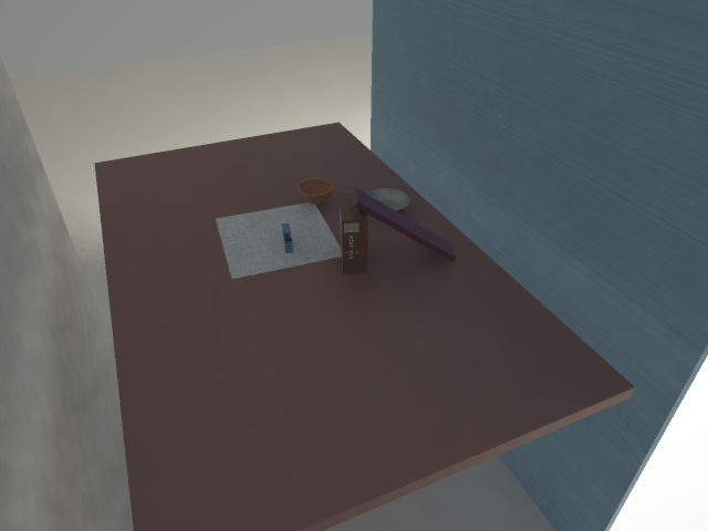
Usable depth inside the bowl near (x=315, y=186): 3.3 cm
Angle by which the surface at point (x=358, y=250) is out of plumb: 0°
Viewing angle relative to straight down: 54°
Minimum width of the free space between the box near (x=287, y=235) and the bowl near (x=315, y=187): 13.4 cm
